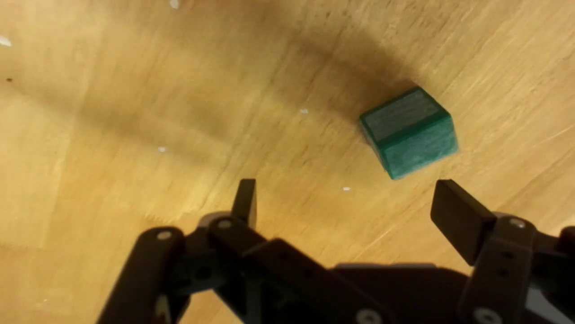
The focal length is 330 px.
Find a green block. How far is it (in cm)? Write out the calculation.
Location: (408, 127)
Edges: (374, 150), (448, 113)
Size in pixels = √((448 - 374)² + (150 - 113)²) = 83 px
True size ≈ 4.1 cm
Distance from the camera = focal length · true size / size in pixels = 330 · 4.1 / 83 = 16.3 cm
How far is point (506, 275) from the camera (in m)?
0.083
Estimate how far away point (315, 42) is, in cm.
17.3
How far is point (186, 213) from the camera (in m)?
0.235
